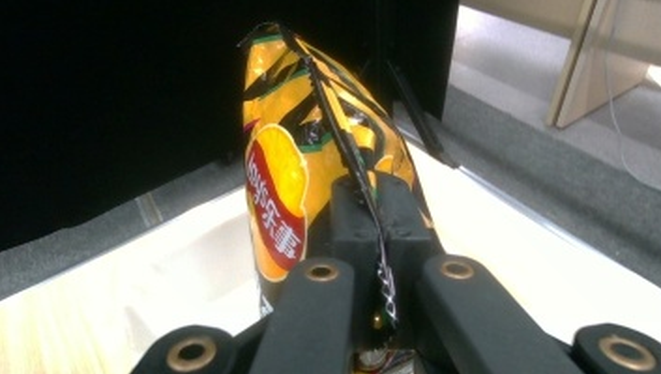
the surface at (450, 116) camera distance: 5.3 ft
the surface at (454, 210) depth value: 1.3 ft
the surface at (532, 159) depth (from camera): 4.6 ft
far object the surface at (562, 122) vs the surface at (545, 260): the surface at (562, 122)
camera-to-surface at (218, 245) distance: 1.0 ft
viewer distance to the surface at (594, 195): 4.1 ft
